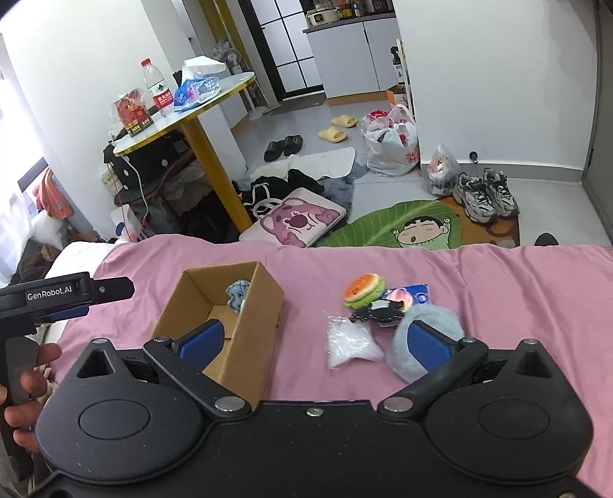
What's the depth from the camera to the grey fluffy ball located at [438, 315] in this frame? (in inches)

approx. 10.8 in

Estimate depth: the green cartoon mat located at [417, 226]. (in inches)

approx. 39.7 in

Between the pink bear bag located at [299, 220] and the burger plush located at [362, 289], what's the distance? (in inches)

approx. 29.9 in

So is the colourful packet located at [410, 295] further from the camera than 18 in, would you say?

no

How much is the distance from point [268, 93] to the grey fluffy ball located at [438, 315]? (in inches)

approx. 114.5 in

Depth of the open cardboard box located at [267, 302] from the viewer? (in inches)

approx. 14.0 in

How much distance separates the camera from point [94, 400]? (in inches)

approx. 1.8 in

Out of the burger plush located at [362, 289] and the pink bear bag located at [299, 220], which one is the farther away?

the pink bear bag

